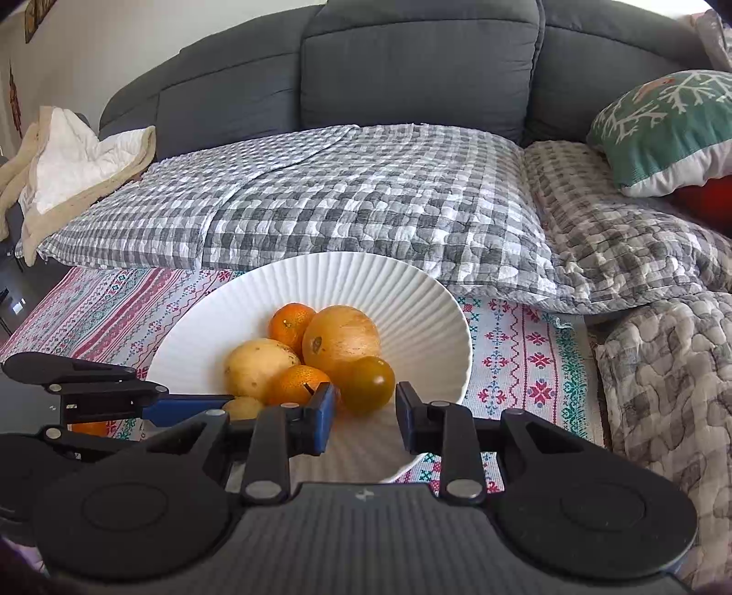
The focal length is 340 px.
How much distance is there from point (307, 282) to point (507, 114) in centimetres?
59.3

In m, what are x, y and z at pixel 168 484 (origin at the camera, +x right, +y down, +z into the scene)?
(-0.038, 0.033, 0.052)

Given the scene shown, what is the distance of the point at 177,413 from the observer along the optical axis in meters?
0.156

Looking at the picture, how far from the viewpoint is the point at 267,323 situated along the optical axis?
10.26 inches

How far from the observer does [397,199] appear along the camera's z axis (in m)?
0.315

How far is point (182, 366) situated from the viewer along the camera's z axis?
0.708 feet

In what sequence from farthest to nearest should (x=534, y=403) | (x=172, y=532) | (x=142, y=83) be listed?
(x=142, y=83), (x=534, y=403), (x=172, y=532)

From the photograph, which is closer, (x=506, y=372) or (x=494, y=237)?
(x=506, y=372)

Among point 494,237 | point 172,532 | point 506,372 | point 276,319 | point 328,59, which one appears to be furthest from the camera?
point 328,59

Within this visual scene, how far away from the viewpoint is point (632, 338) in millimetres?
166

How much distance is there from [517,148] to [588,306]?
1.645 ft

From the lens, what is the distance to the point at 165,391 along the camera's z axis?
0.161 meters

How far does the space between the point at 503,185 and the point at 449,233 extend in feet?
0.508

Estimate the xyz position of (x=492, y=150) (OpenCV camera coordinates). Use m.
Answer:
(0.217, -0.269, 0.498)

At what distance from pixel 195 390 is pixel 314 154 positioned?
460mm

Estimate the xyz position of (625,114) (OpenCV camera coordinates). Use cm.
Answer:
(30.9, -23.1, 25.9)

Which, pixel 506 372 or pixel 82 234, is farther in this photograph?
pixel 82 234

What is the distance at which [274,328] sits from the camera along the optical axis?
229mm

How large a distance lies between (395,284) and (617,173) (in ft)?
0.865

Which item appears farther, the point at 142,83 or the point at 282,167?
the point at 142,83

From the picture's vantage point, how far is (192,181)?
1.591 ft

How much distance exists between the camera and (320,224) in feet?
1.040

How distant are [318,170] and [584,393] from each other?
0.392 meters
